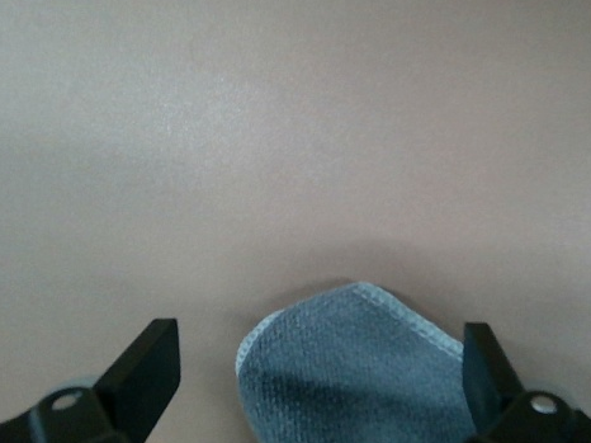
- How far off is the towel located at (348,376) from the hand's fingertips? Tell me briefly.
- Right now, the towel located at (348,376) is 0.02 meters from the gripper tips.
